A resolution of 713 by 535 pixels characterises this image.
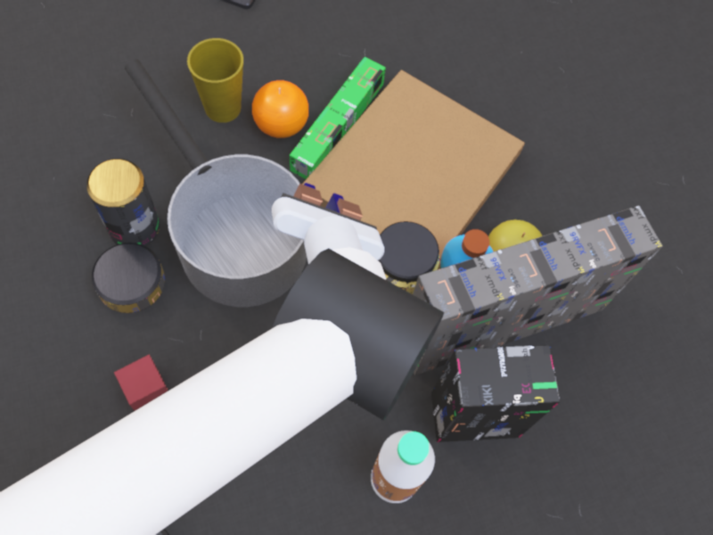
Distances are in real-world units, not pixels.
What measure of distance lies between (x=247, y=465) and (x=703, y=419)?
676 mm

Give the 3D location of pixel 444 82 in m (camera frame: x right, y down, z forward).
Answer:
(0.131, -0.276, 1.156)

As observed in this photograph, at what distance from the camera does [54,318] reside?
965mm

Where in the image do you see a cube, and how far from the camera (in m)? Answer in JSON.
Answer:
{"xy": [141, 382], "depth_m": 0.893}

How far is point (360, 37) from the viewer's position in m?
1.183

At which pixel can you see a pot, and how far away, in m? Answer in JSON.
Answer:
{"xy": [227, 217], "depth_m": 1.035}

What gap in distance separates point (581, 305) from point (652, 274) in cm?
15.8

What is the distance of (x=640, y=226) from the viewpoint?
0.852 metres

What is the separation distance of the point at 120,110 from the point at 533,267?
0.633 meters

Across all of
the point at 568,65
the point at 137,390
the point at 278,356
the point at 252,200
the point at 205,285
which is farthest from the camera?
the point at 568,65

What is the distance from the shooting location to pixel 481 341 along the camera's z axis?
3.061ft

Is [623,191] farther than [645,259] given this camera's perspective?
Yes

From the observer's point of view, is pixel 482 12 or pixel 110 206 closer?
pixel 110 206

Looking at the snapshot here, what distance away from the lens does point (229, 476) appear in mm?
505

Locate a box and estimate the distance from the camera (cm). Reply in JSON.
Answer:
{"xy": [337, 118], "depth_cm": 106.8}

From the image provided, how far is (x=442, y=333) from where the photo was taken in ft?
2.741

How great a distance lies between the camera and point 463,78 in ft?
3.812

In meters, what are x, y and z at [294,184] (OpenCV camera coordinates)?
(-0.077, -0.104, 0.967)

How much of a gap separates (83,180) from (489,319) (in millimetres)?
579

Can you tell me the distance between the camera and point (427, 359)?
3.002 ft

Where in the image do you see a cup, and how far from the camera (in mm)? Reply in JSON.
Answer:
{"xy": [217, 67], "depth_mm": 1074}
